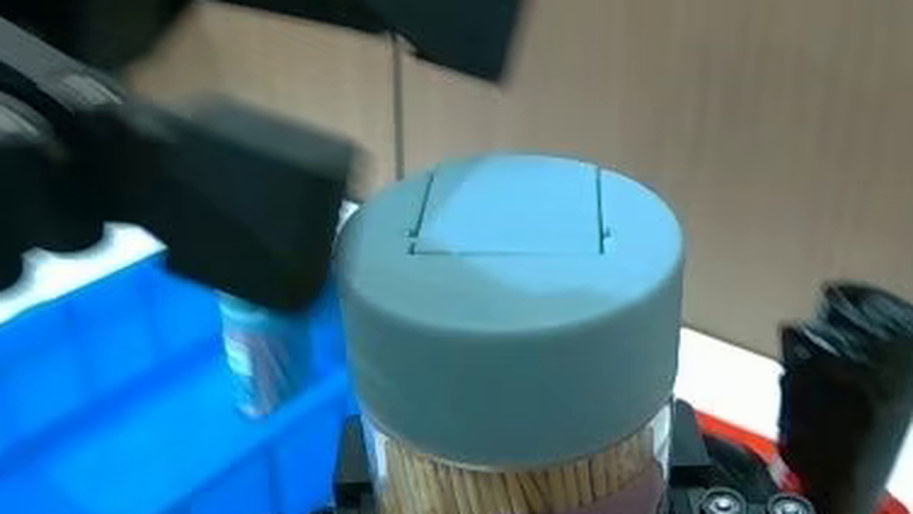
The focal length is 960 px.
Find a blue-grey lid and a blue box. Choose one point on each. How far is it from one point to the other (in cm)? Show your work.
Blue-grey lid: pixel (509, 282), depth ~ 10.7 cm
Blue box: pixel (69, 464), depth ~ 49.4 cm
Gap across the image ~ 27.1 cm
Depth gap = 49.4 - 10.7 = 38.7 cm
Distance = sqrt(gap across the image**2 + depth gap**2) = sqrt(27.1**2 + 38.7**2) = 47.2 cm
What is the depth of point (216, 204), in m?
0.095
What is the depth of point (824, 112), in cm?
52.4
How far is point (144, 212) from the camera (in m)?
0.097
